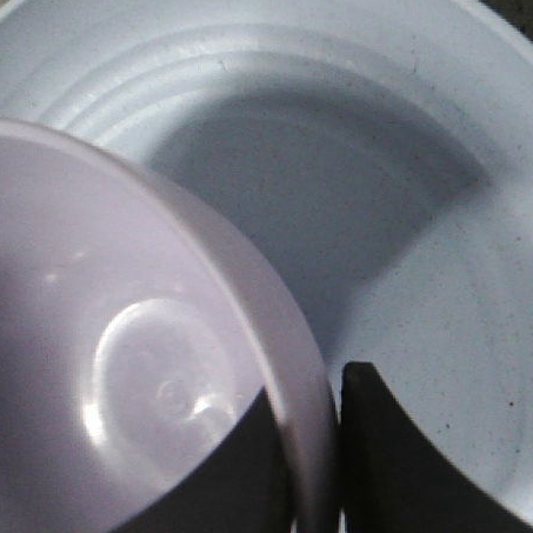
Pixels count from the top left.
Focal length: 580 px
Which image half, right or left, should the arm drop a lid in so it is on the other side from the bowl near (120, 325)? right
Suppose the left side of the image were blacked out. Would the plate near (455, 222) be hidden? no
